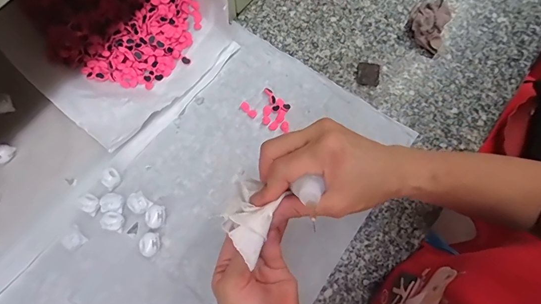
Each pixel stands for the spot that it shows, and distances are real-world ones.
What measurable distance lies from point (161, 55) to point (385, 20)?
1.020 ft

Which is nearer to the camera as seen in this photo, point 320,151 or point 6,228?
point 320,151

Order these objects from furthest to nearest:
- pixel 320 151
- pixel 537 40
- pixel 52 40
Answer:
1. pixel 537 40
2. pixel 52 40
3. pixel 320 151

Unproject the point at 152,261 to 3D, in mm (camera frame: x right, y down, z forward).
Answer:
(-134, 124, 392)

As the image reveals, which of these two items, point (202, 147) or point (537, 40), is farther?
point (537, 40)

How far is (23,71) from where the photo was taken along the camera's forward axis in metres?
0.401

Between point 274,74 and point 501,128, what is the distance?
0.498 metres

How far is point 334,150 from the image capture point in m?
0.248

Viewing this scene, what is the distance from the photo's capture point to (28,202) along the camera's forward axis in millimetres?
387

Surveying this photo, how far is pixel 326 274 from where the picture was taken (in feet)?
1.309

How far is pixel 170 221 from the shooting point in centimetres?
40.5

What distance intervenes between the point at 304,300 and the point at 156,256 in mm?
174

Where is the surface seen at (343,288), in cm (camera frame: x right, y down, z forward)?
(8.2, 15.4, 39.5)

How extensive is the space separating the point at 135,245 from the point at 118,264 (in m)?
0.028

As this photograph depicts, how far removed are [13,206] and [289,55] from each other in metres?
0.376

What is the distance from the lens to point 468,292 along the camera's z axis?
233 millimetres

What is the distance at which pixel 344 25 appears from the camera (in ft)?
1.596

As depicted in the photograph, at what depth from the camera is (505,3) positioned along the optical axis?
50.7 cm

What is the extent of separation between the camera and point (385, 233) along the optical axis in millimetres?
414

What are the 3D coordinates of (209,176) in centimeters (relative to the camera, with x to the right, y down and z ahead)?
(-7.4, 3.0, 42.2)

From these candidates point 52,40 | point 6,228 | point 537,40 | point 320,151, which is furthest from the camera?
point 537,40

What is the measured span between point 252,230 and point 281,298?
0.221 feet

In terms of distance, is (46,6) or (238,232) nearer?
(238,232)
